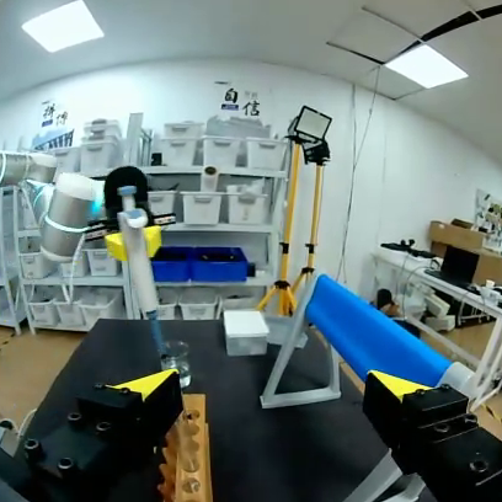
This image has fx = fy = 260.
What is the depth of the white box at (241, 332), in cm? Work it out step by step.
Physical size: about 10.5 cm
Edges: (226, 334), (269, 331)
Apparent size = sqrt((269 - 226)^2 + (334 - 331)^2) = 43 px
Depth = focal length * physical size / apparent size = 260 * 10.5 / 43 = 63.5 cm
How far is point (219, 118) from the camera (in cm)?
199.7
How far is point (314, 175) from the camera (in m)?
2.343
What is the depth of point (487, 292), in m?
1.246
